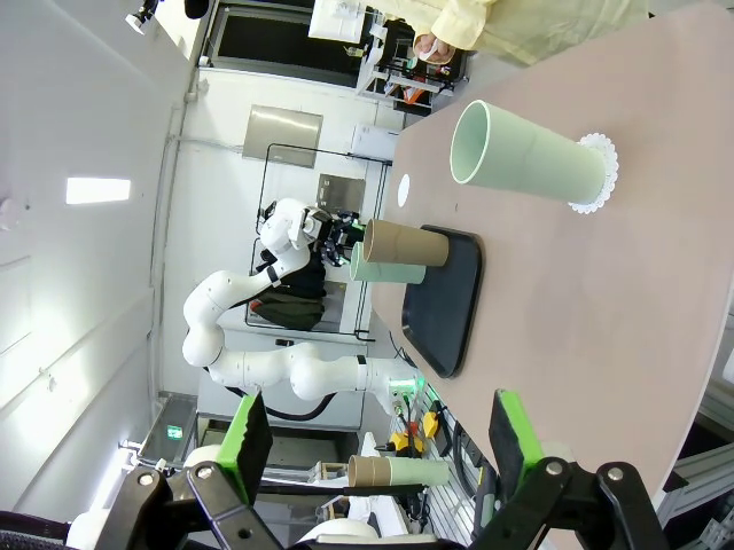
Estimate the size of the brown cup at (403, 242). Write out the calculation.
Actual size ≈ 16.3 cm
Edges: (365, 240), (447, 245)
Size in the image = √((447 − 365)² + (245 − 240)²) = 82 px
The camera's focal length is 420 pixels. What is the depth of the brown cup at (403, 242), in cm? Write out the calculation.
Distance from the camera = focal length × actual size / size in the image = 420 × 16.3 / 82 = 83.5 cm
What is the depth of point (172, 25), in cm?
314.4
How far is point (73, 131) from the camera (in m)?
1.958
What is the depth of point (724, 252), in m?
0.244
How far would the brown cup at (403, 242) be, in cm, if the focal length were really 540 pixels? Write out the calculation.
Distance from the camera = focal length × actual size / size in the image = 540 × 16.3 / 82 = 107.3 cm
